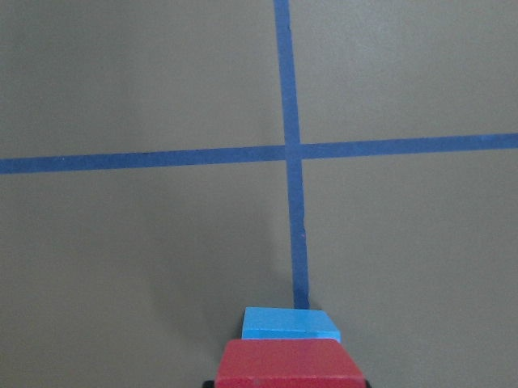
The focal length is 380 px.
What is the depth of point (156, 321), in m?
0.232
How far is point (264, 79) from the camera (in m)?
0.245
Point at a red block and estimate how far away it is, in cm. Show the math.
Pixel: (252, 363)
Edges: (221, 363), (354, 363)
Size in the image = 354 − 221 = 133 px
Actual size ≈ 5.0 cm
Distance from the camera = focal length × actual size ÷ size in the image = 380 × 5.0 ÷ 133 = 14.3 cm
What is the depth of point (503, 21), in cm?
24.9
